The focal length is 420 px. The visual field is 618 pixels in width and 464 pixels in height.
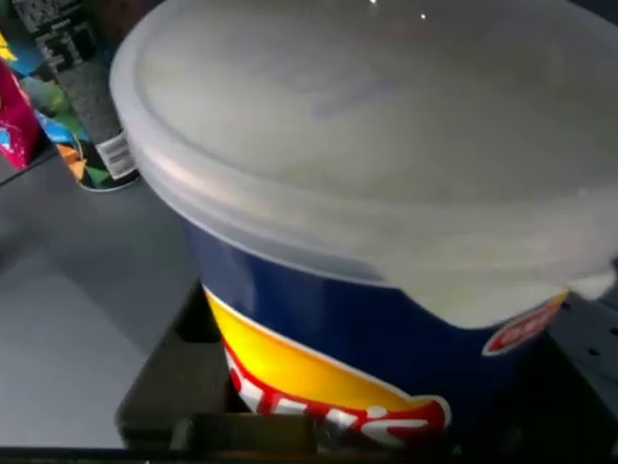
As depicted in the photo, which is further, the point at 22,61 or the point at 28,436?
the point at 22,61

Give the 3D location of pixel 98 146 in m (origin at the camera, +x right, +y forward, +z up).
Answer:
(-0.150, 0.303, 0.061)

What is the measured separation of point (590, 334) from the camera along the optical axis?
222 millimetres

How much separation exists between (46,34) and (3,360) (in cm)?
19.1

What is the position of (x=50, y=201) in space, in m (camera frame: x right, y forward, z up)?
(-0.202, 0.332, 0.024)

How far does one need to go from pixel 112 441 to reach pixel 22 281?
0.135 metres

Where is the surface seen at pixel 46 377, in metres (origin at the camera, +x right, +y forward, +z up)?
(-0.148, 0.239, -0.082)

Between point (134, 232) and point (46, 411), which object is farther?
point (134, 232)

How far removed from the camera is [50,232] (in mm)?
311

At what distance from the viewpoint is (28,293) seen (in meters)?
0.277

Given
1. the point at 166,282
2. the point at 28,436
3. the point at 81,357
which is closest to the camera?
the point at 28,436

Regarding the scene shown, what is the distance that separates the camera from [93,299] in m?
0.272

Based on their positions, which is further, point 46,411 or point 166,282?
point 166,282

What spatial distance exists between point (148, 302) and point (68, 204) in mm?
123

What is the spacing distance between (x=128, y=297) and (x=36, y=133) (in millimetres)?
198

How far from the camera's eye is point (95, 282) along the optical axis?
28.1cm

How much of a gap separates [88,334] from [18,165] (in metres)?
0.194

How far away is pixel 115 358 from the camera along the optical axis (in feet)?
0.806

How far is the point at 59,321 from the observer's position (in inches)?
10.35

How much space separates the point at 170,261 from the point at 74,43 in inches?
5.80

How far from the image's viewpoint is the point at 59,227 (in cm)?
31.4

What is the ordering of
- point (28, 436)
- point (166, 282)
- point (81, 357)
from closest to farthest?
1. point (28, 436)
2. point (81, 357)
3. point (166, 282)

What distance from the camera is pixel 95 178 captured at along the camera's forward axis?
1.059 feet
